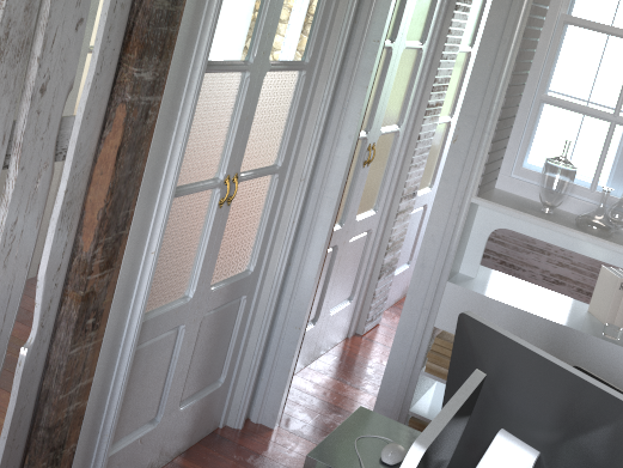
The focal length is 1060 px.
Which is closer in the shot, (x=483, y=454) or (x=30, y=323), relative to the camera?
(x=483, y=454)

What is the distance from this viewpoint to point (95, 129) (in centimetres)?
272

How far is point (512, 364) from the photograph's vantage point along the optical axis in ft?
8.16

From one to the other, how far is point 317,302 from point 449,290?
1.10 meters

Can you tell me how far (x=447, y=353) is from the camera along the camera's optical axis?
167 inches

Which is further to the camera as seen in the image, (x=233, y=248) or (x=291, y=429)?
(x=291, y=429)

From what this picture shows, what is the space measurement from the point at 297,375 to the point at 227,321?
3.64 ft

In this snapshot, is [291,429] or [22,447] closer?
[22,447]

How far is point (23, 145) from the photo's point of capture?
245 centimetres

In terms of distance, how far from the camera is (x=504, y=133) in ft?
13.8

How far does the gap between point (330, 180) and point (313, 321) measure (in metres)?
1.13

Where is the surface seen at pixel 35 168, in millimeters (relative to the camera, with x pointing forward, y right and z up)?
(2535, -670, 157)

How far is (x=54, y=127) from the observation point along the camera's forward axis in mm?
2548

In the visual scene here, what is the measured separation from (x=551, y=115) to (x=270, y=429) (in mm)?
1731

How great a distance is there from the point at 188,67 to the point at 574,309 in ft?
6.74

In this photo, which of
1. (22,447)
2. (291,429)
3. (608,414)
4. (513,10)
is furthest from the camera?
(291,429)

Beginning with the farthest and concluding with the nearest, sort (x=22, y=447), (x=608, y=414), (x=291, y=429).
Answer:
1. (x=291, y=429)
2. (x=22, y=447)
3. (x=608, y=414)

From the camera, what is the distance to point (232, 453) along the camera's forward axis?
4.26 m

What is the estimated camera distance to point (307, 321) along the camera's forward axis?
15.3 ft

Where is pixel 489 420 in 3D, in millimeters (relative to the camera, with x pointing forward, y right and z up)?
(2550, 408, -424)

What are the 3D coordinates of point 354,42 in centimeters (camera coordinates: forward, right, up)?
(415, 17, 75)

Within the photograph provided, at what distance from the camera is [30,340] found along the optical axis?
2.82 m

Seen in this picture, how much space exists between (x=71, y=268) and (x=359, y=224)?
261cm
